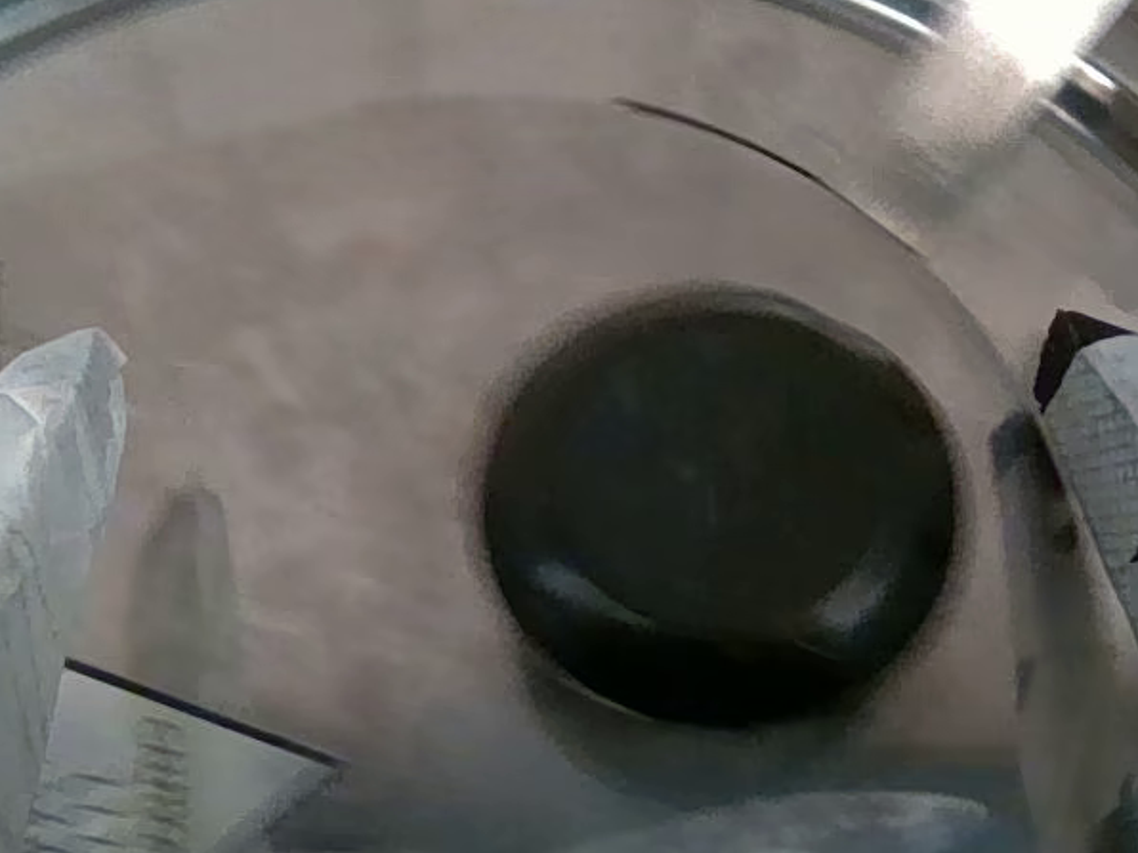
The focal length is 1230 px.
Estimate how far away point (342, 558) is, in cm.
13.9
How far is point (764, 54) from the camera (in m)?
0.17
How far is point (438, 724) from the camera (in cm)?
13.0
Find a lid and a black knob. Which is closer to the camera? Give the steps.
Lid: at (321, 239), depth ≈ 16.0 cm
Black knob: at (718, 504), depth ≈ 11.3 cm
Compare the depths: 11.3 < 16.0
Closer to the camera: black knob
